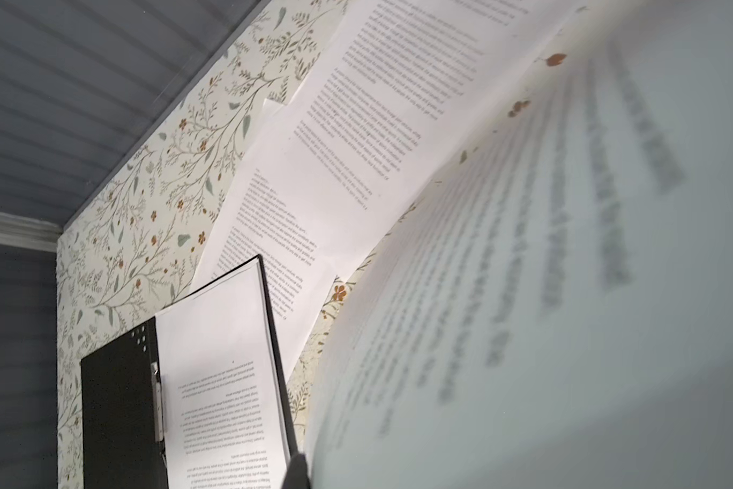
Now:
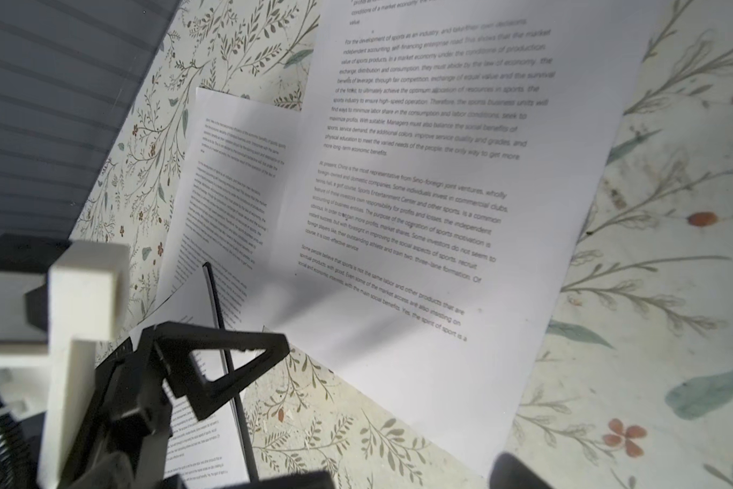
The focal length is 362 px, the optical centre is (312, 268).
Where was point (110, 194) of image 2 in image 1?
[142, 179]
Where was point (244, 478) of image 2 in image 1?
[284, 452]
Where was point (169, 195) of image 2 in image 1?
[219, 190]
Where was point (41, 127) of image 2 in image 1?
[83, 105]
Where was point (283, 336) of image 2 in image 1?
moved
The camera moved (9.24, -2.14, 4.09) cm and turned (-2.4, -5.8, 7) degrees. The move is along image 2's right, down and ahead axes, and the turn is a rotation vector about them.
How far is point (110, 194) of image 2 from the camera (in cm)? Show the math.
In image 1: (142, 179)
Lens distortion: small
With the camera's turn undone = (142, 179) rotated by (2.4, 5.8, -7) degrees = (173, 186)
Parallax in x = 173 - 110 = 63 px
Pixels from centre = 173 - 312 = -139 px
Depth = (focal length × move right - pixels from centre × move ahead) / parallax = (362 × 9.24 - (-139) × 4.09) / 63 = (3344.88 - (-568.51)) / 63 = 3913.39 / 63 = 62.1 cm
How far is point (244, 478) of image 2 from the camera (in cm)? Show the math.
In image 1: (284, 452)
Lens distortion: small, but non-square pixels can throw off triangulation
Depth ≈ 33.5 cm
